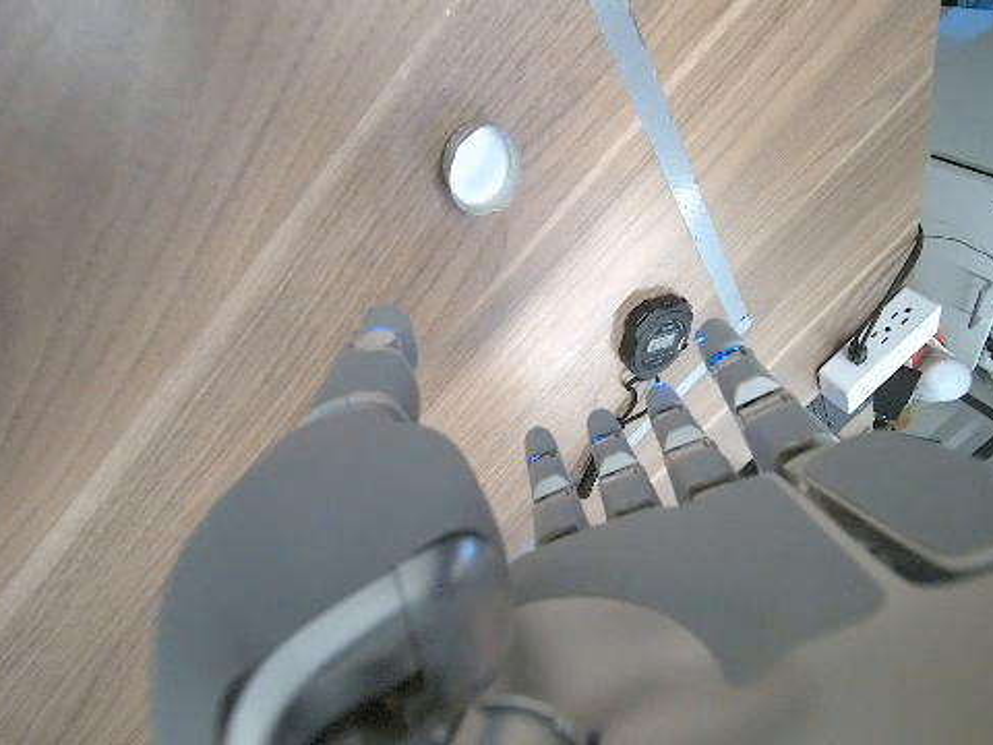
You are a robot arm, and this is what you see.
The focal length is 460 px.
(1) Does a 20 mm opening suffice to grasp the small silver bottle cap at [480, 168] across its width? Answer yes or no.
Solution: no
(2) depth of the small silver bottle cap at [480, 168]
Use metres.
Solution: 0.234
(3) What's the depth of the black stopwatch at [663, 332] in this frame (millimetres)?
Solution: 362
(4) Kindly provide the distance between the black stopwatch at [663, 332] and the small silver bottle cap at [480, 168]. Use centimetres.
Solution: 18.9
